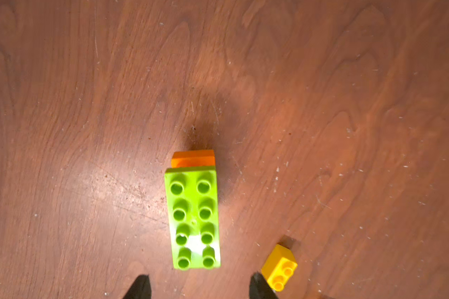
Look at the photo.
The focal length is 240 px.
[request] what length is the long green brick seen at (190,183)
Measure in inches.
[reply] 2.5
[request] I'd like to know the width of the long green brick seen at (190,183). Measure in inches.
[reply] 1.2
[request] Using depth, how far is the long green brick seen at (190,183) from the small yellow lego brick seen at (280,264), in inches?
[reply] 5.1
